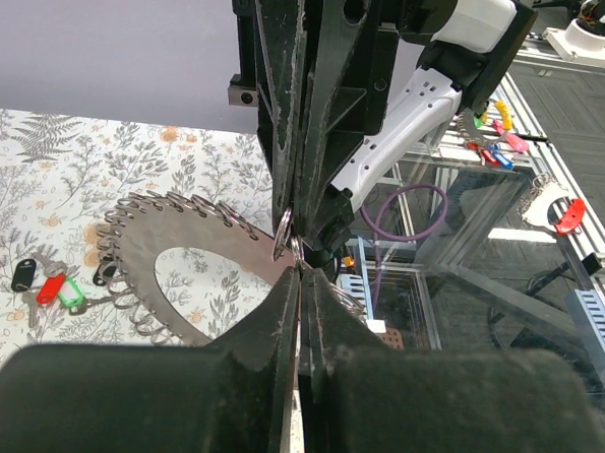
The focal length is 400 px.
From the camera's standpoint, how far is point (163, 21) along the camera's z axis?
0.617 m

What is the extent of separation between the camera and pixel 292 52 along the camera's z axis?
13.7 cm

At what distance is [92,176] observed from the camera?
606mm

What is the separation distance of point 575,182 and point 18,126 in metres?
1.031

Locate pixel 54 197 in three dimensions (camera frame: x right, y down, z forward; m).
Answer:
(-0.359, -0.042, 0.572)

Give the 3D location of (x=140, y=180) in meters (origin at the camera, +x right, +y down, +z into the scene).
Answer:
(-0.251, -0.072, 0.617)

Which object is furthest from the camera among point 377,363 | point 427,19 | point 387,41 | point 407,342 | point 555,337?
point 555,337

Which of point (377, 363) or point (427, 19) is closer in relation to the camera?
point (377, 363)

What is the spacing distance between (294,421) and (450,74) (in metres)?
0.439

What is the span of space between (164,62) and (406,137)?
0.445 metres

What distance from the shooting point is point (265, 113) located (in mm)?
187

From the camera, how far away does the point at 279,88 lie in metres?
0.138

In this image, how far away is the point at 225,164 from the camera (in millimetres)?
665

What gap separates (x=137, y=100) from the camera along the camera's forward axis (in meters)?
0.719

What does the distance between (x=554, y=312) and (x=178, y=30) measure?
0.726 m

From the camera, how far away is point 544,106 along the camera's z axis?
262.0 centimetres

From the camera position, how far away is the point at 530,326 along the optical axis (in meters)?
0.559

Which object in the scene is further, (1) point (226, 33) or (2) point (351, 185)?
(1) point (226, 33)

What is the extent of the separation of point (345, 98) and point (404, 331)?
419 mm

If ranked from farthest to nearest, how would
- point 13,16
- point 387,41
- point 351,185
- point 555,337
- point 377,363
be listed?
point 13,16 > point 555,337 > point 351,185 > point 387,41 > point 377,363

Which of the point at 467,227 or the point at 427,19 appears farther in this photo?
the point at 467,227

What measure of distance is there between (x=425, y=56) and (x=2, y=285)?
23.12 inches

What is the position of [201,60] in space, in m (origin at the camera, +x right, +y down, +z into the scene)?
(-0.170, -0.280, 0.667)
